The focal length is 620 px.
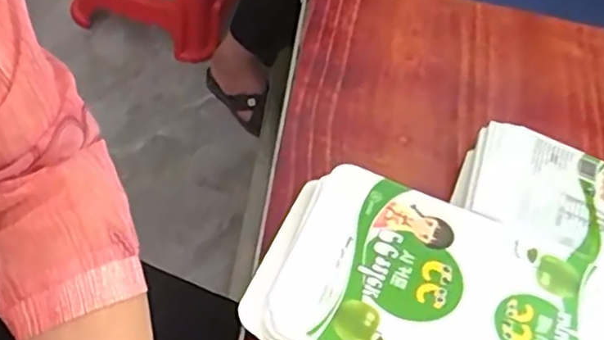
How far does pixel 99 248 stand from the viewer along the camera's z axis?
0.290 metres

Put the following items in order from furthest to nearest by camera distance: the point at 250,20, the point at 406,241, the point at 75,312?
the point at 250,20 > the point at 406,241 > the point at 75,312

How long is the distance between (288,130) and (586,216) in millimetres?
225

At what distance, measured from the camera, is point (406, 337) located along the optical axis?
40.6 cm

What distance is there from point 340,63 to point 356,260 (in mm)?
231

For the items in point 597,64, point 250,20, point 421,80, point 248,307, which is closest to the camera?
point 248,307

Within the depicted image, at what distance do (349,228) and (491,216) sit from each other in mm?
103

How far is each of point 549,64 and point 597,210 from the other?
0.213m

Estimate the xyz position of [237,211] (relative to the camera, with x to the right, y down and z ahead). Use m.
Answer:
(-0.120, 0.076, 1.134)

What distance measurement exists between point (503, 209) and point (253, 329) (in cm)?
20.4

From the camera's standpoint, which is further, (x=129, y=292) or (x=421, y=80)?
(x=421, y=80)

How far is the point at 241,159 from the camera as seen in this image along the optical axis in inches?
47.59

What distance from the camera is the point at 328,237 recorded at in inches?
17.38

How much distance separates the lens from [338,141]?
53.3cm

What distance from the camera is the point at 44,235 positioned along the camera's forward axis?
28.5 centimetres

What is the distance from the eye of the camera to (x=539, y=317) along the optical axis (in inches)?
16.84

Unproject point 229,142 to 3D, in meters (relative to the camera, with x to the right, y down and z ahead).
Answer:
(-0.150, -0.055, 1.260)

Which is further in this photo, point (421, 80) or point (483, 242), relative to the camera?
point (421, 80)

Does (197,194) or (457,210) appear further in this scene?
(197,194)

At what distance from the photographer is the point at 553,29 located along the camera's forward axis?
668mm

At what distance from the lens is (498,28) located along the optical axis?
26.08 inches

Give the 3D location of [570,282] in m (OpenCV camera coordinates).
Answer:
(0.172, 0.074, 0.450)

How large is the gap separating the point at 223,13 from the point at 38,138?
40.86 inches
